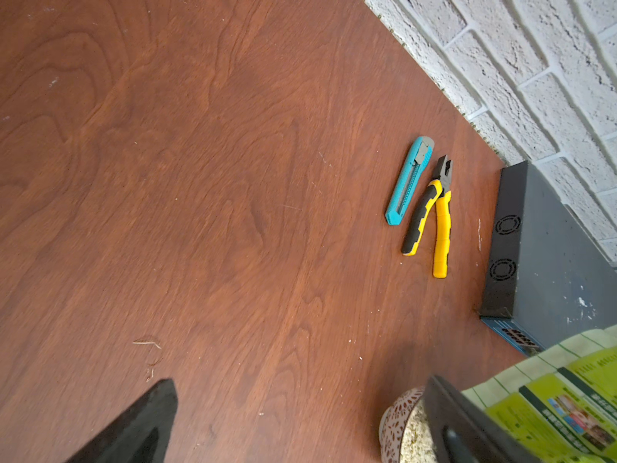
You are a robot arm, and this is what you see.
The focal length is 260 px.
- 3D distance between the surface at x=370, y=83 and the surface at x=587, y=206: 578 mm
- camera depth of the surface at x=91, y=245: 186 mm
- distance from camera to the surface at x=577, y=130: 468 mm
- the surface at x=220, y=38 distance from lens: 269 mm
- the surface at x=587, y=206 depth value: 579 mm
